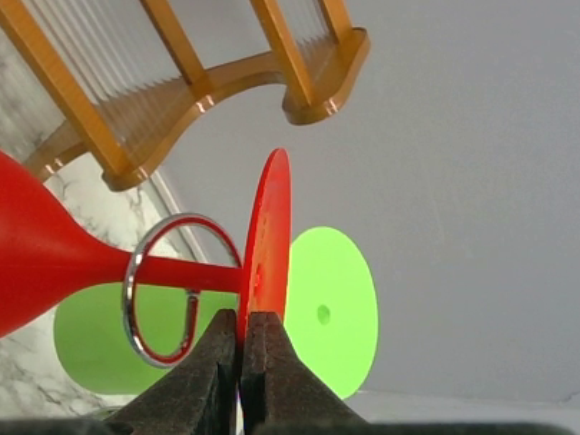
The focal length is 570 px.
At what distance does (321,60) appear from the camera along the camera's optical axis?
392mm

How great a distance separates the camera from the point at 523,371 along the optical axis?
2.144 feet

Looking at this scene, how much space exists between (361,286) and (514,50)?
11.36 inches

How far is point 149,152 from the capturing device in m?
0.40

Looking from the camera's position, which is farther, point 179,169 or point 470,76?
point 179,169

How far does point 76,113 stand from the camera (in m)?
0.36

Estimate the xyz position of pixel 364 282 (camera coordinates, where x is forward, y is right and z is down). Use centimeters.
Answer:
(26.9, 3.5, 3.1)

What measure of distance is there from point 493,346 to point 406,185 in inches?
9.18

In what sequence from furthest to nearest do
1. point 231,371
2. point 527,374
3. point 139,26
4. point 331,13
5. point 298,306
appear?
point 527,374 → point 139,26 → point 331,13 → point 298,306 → point 231,371

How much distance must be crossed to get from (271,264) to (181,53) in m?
0.34

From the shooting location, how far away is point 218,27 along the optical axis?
0.50m

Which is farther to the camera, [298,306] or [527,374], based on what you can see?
[527,374]

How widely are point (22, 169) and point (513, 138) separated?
432mm

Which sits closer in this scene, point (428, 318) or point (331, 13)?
point (331, 13)

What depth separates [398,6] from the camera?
18.39 inches

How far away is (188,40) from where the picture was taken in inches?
18.38

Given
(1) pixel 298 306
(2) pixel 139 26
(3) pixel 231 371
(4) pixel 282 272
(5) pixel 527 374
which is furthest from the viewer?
(5) pixel 527 374

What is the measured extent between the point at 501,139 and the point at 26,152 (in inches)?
16.64

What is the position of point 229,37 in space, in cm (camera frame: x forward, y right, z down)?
(50.2, -5.3, -15.7)

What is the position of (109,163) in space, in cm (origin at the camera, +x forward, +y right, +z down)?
(38.4, -12.4, -3.7)

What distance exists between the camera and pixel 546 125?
1.578 ft

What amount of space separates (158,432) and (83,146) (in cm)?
44.6

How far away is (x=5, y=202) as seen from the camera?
0.502 feet
